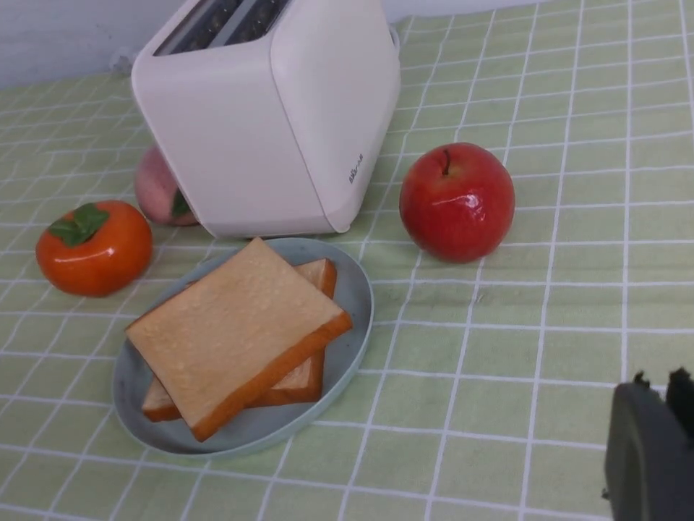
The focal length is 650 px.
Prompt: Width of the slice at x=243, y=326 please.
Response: 11.3cm

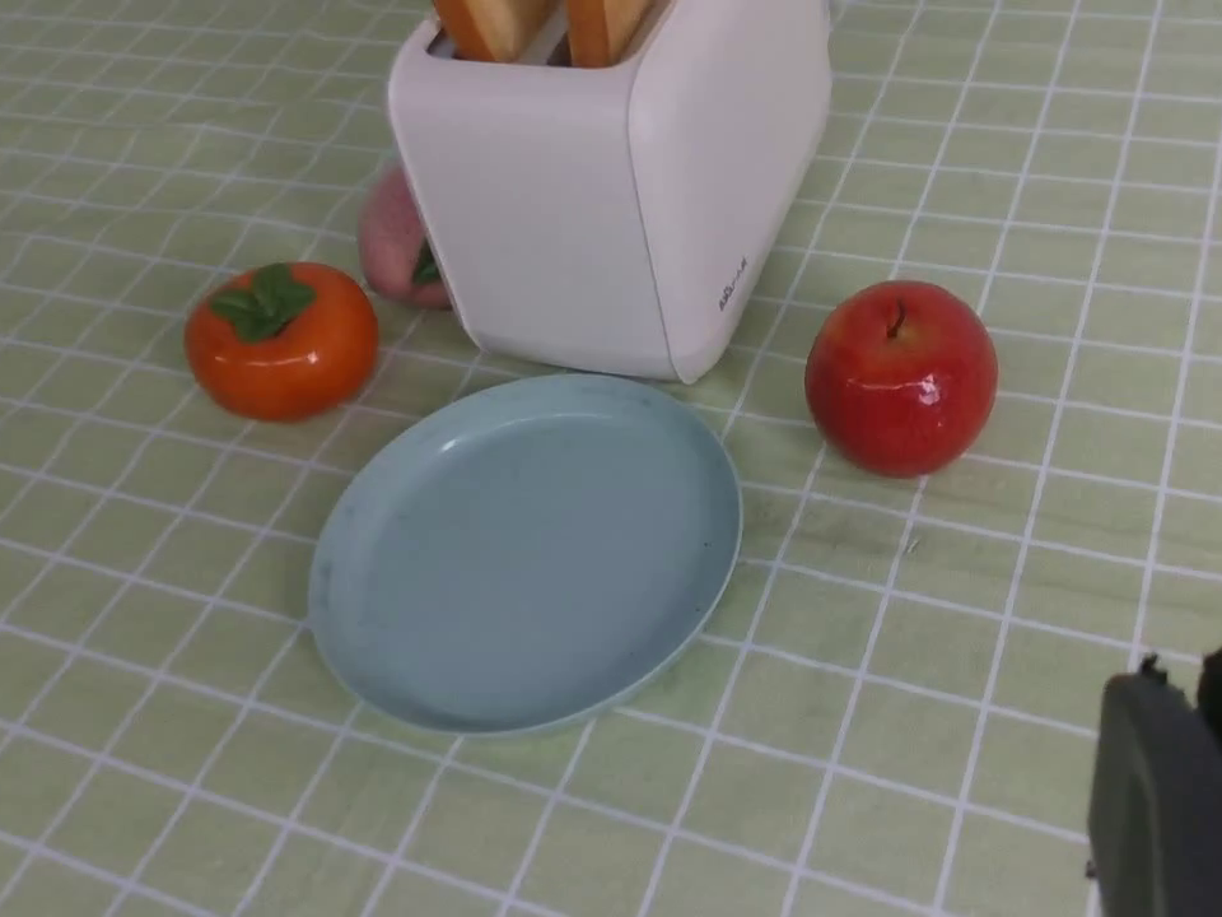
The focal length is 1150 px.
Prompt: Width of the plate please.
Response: 18.9cm

